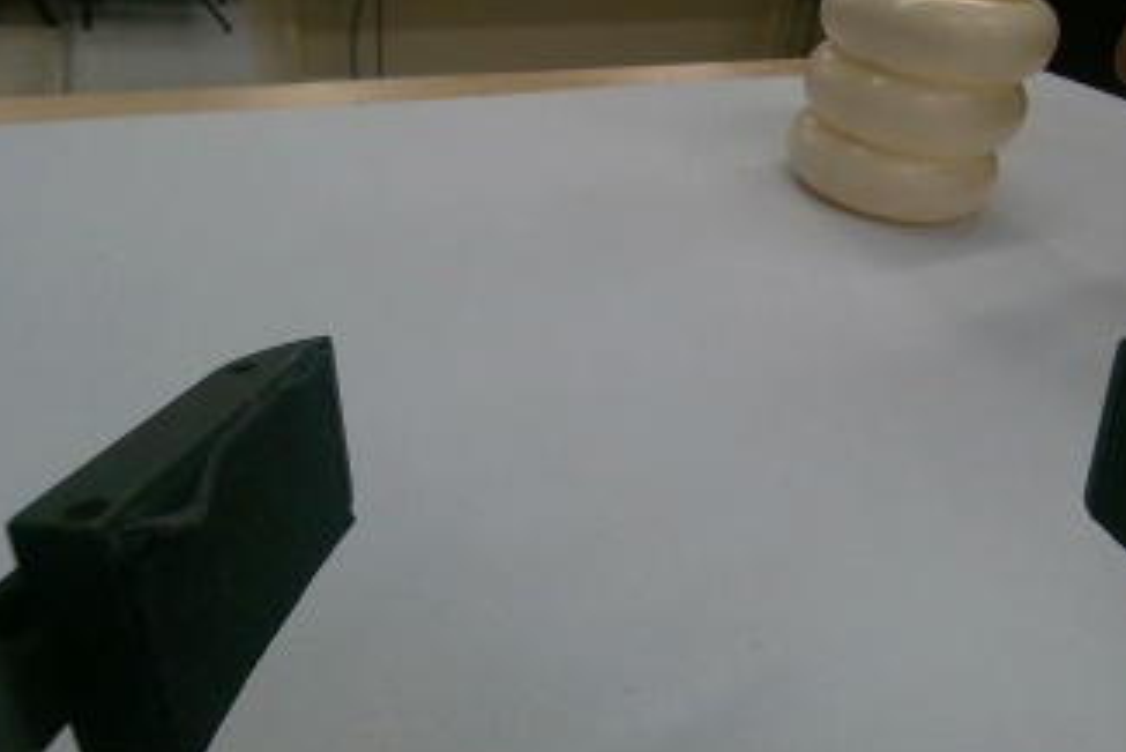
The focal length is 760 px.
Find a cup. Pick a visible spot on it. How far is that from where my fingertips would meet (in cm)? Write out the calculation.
Where the fingertips would meet: pixel (705, 364), depth ≈ 11.2 cm
Cup: pixel (923, 91), depth ≈ 32.5 cm
Forward = object depth - fingertip depth = 32.5 - 11.2 = 21.3 cm
Right of the fingertips ≈ 11.4 cm
Down from the fingertips ≈ -11.4 cm
Total distance = √(forward² + right² + down²) = √(21.3² + 11.4² + (-11.4)²) = 26.7 cm
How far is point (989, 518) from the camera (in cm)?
21.0
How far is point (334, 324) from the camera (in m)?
0.243
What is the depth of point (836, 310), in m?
0.290
